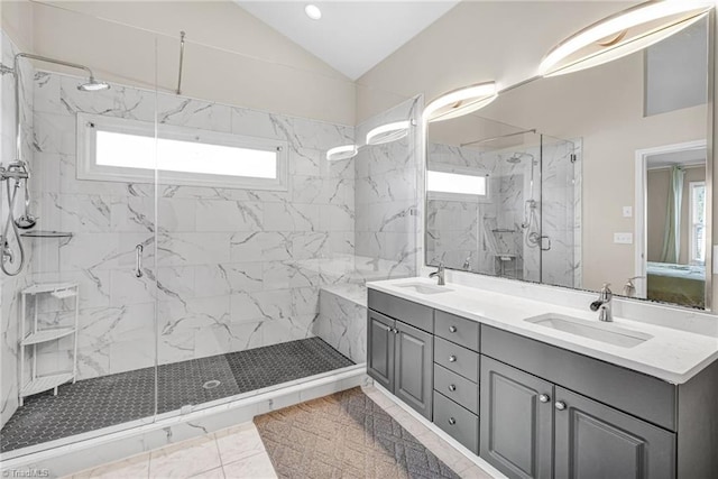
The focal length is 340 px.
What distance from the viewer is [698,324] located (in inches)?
53.8

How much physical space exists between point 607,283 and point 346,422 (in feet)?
5.76

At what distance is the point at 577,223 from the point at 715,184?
0.53 m

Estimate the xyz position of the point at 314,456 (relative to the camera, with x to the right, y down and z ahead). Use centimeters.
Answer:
(-25, 123, 193)

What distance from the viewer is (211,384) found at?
8.38 feet

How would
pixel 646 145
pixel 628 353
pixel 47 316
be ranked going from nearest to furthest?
pixel 628 353, pixel 646 145, pixel 47 316

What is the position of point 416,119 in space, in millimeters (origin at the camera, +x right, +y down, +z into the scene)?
(497, -1034, 2924)

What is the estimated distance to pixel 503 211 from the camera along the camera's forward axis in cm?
229

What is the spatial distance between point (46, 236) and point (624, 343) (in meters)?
3.40

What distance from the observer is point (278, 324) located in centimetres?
324

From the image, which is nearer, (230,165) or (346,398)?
(346,398)

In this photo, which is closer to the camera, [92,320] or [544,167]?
[544,167]

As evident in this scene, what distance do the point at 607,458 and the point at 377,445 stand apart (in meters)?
1.23

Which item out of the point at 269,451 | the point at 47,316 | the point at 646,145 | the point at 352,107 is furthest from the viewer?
the point at 352,107

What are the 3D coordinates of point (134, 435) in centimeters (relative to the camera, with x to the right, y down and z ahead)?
(-130, 114, 197)

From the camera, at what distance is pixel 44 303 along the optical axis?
232cm

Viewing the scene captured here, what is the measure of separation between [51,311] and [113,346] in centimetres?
47

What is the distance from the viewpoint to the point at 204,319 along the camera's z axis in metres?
2.93

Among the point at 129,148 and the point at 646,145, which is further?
the point at 129,148

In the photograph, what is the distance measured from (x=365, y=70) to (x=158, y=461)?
3.64m

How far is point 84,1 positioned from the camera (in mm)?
2656

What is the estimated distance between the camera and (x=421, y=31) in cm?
287

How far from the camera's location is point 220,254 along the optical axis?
3.00m
